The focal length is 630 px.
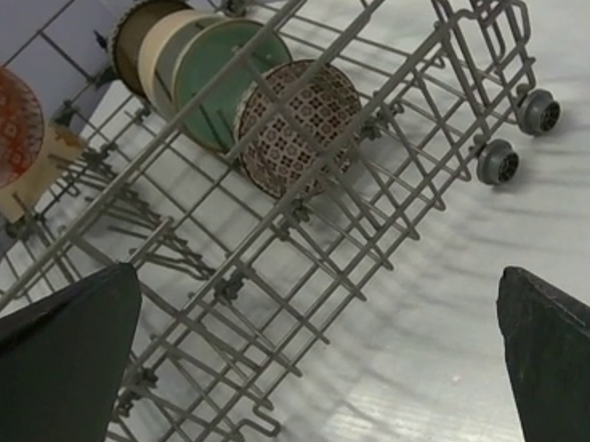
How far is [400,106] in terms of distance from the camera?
0.530m

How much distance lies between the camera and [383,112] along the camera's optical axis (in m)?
0.529

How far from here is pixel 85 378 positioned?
12.4 cm

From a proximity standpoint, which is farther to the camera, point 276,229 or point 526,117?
point 276,229

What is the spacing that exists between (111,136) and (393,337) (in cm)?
46.8

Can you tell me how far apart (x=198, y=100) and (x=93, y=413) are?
20.4 centimetres

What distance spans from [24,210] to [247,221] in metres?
0.220

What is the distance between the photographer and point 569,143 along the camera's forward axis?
1.520 feet

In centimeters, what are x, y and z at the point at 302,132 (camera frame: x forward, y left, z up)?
(46.0, -0.6, 6.5)

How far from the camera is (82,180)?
75.6 cm

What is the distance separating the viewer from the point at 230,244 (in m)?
0.576

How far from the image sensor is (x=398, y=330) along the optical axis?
0.459m

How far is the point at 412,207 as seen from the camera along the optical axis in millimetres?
503

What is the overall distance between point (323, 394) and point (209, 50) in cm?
29.3

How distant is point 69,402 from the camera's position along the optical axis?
117 mm

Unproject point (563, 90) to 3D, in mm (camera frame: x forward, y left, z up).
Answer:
(491, -216, 105)

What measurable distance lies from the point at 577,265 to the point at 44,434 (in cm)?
38.2

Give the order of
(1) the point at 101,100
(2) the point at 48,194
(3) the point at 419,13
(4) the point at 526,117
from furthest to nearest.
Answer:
(1) the point at 101,100 → (2) the point at 48,194 → (3) the point at 419,13 → (4) the point at 526,117

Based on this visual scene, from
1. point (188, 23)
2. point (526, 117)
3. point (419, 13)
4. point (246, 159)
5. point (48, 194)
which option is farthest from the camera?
point (48, 194)

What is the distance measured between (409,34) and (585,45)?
171mm

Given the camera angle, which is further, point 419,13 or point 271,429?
point 419,13

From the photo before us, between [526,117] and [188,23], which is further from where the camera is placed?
[188,23]

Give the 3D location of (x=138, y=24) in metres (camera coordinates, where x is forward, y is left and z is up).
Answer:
(0.649, 0.159, 0.201)
